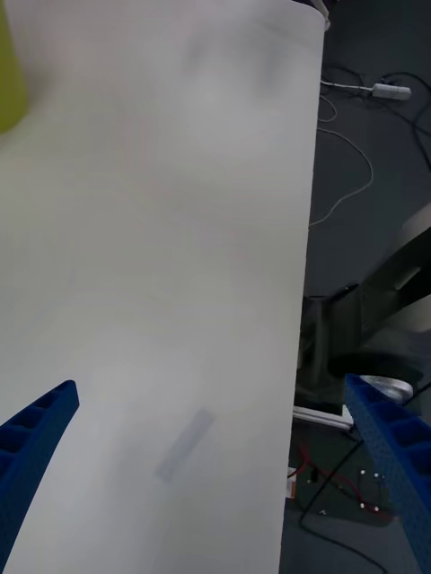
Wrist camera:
Now determine: the point at column 54, row 525 or the point at column 84, row 324, which is farther from the camera? Answer: the point at column 84, row 324
Would you say the point at column 359, row 552 lies more than 760 millimetres from where the camera is? (yes/no) Answer: yes
Does the point at column 81, row 556 fall at a range of less than 510 millimetres from the camera? (yes/no) Answer: yes
Next, the distance between the point at column 361, row 41 and the point at column 293, row 507. Write numbers in words. Answer: two thousand five hundred thirty-four millimetres
